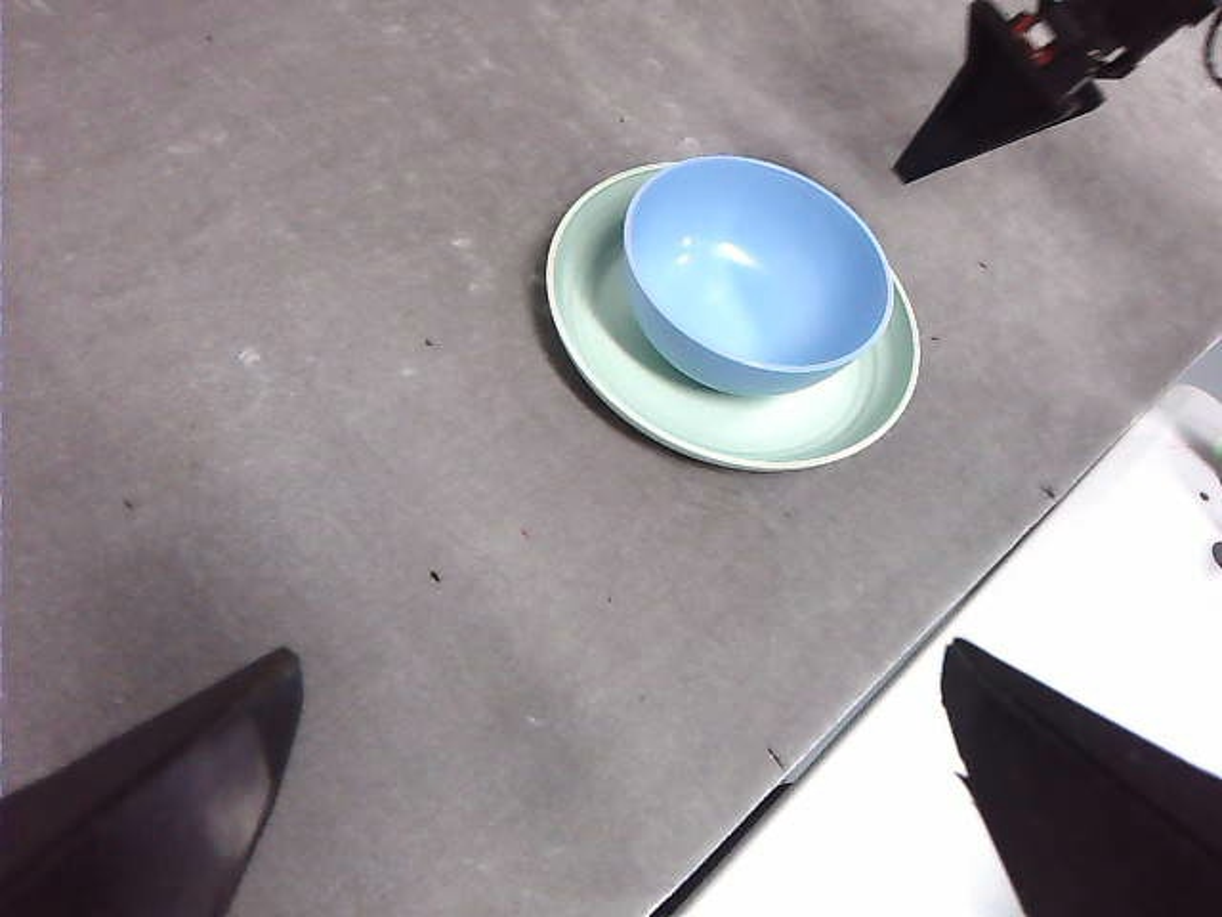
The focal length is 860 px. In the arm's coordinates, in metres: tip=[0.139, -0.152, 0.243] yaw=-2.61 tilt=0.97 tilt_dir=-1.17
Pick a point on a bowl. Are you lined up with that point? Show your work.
Bowl: at (753, 266)
Going straight down, the gripper lands at: (508, 902)
Offset right in the picture ≈ 0.110 m
Offset up in the picture ≈ 0.311 m
Picture right, in the arm's axes = (cos(yaw), sin(yaw)) = (cos(-2.61), sin(-2.61)) = (-0.862, -0.507)
Picture up, in the arm's axes = (-sin(yaw), cos(yaw)) = (0.507, -0.862)
Move = offset right × picture right + offset up × picture up = 0.110 × (-0.862, -0.507) + 0.311 × (0.507, -0.862) = (0.063, -0.324) m
New position = tip + move = (0.139, -0.152) + (0.063, -0.324) = (0.202, -0.476) m
Length of the move = √(0.063² + (-0.324)²) = 0.330 m
Lined up (within 0.02 m)? 0.330 ≥ 0.02, so no
